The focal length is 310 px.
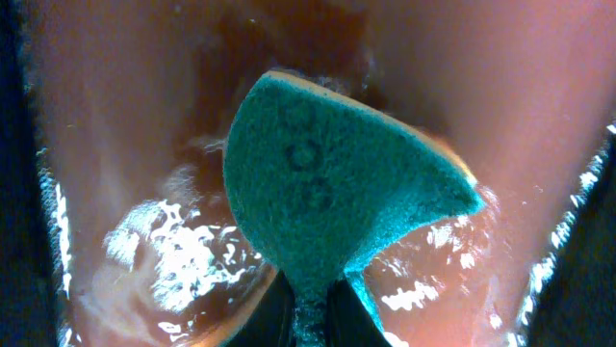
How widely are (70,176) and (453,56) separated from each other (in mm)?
119

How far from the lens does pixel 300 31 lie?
0.085 m

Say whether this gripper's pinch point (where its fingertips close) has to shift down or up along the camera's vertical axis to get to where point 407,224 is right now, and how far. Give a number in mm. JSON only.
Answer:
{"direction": "up", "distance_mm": 20}

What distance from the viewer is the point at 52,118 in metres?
0.085

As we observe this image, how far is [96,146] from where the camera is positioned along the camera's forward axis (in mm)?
91

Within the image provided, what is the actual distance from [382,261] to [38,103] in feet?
0.376

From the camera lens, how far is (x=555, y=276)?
12.0 centimetres

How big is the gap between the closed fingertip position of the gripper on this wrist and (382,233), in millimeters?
30

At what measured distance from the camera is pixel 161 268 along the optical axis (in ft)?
0.346

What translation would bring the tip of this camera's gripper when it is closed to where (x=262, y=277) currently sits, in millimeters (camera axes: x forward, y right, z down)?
(11, -16, 1)

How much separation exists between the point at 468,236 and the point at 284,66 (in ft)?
0.286

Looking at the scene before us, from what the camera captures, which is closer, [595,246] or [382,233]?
[382,233]

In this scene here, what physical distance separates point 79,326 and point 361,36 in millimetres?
134

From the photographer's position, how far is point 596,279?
0.366 ft

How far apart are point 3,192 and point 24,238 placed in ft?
0.049

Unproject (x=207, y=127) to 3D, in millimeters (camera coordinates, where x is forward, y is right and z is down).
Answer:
(92, -30, -14)

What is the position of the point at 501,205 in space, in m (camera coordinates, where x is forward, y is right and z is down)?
(0.111, 0.068, 0.011)

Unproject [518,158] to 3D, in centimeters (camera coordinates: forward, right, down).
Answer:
(10.6, 7.1, -0.5)

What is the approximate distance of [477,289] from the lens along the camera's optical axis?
0.123 meters

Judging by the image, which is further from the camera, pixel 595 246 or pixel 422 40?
pixel 595 246

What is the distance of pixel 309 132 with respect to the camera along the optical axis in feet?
0.236

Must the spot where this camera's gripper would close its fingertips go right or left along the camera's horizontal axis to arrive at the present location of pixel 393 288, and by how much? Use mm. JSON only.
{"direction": "right", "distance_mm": 32}

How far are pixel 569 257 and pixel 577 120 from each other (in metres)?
0.052

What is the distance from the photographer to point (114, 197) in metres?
0.097
